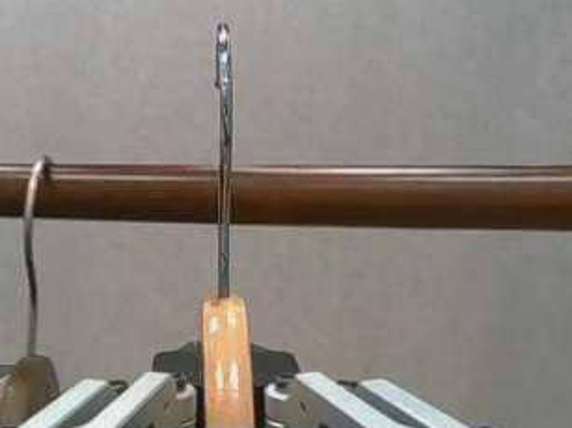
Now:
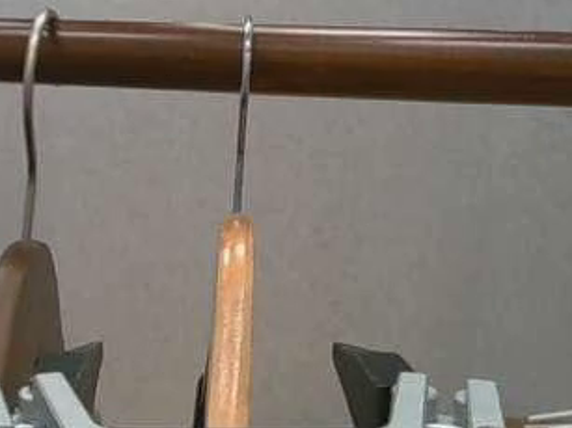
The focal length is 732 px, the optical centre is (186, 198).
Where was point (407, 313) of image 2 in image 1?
[442, 377]
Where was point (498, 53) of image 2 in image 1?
[433, 187]
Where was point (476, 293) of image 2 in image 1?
[512, 354]
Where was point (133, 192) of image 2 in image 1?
[162, 264]
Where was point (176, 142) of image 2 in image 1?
hidden
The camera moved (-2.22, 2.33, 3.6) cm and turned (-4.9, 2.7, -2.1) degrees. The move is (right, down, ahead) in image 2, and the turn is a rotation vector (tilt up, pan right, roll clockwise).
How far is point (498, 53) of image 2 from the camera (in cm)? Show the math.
Same point in image 1: (433, 187)
Lens distortion: small
With the camera's turn undone = (433, 187) rotated by (4.9, -2.7, 2.1) degrees = (398, 133)
Disparity in x = 398 - 498 = -100 px
Pixels from centre = 398 - 186 = 212 px
Depth = (focal length * move right - pixels from centre * move ahead) / disparity = (732 * (-2.22) - 212 * 3.6) / (-100) = (-1625.04 - 763.2) / (-100) = -2388.24 / (-100) = 23.9 cm
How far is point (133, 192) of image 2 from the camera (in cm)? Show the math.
Same point in image 1: (162, 264)
Lens distortion: small
With the camera's turn undone = (162, 264) rotated by (4.9, -2.7, 2.1) degrees = (126, 200)
Disparity in y = 200 - 192 = 8 px, too small to triangulate
Depth by eye ≈ 192.6 cm
